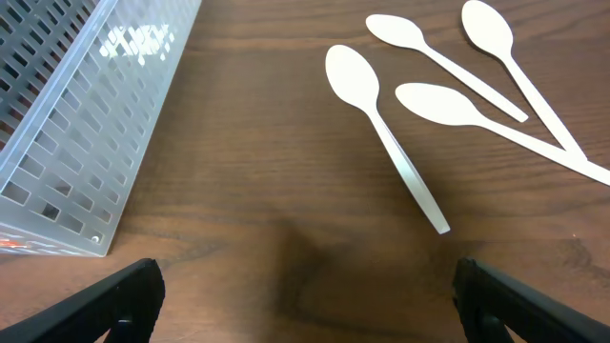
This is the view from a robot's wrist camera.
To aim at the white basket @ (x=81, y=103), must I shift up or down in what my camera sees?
up
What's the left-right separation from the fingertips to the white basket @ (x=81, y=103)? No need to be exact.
left: 0.12 m
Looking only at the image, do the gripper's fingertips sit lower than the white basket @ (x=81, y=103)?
yes
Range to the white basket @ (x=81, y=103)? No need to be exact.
0.17 m
